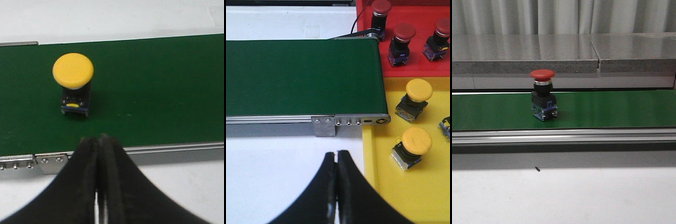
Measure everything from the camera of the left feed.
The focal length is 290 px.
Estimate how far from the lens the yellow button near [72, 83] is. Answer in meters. Roughly 0.266 m
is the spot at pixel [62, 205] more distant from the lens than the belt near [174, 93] No
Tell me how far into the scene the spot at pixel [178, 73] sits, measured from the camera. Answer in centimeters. Roughly 35.8 cm
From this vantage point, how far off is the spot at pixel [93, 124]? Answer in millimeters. Roughly 323 mm
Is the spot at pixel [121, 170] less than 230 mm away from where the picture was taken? Yes
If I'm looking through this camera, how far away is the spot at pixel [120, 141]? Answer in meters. Roughly 0.315 m
